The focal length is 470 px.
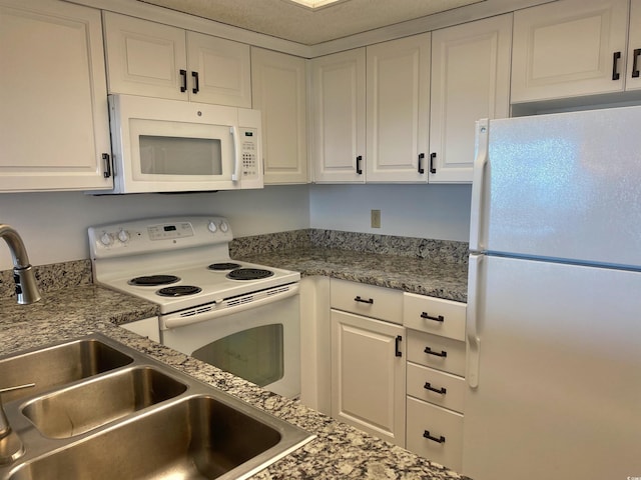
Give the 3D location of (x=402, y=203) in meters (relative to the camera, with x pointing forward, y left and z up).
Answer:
(2.82, -0.49, 0.22)

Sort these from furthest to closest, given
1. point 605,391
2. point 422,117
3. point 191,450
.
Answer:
1. point 422,117
2. point 605,391
3. point 191,450

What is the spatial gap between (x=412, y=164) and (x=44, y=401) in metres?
1.89

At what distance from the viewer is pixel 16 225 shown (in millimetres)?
2029

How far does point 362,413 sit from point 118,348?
144 cm

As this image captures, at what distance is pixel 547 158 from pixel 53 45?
1832mm

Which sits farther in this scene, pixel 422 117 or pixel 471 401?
pixel 422 117

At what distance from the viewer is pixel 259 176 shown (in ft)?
8.09

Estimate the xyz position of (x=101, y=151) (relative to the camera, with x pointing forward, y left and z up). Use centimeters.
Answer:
(195, 90, 37)

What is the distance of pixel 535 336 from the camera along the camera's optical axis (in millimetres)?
1637

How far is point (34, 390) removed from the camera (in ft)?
4.32

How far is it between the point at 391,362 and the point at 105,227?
1.50 m

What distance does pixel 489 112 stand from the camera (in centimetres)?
212

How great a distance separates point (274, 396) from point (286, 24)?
1.93 meters

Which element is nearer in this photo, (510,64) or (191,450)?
(191,450)

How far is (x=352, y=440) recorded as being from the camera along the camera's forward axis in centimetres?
88

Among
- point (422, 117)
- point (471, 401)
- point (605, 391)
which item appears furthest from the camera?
point (422, 117)

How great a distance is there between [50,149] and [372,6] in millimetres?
1485

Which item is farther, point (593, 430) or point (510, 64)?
point (510, 64)

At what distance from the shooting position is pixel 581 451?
158 centimetres

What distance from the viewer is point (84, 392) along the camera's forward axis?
3.73 feet

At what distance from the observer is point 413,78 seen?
92.7 inches

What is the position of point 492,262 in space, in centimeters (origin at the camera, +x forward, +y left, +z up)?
(171, -62, -8)
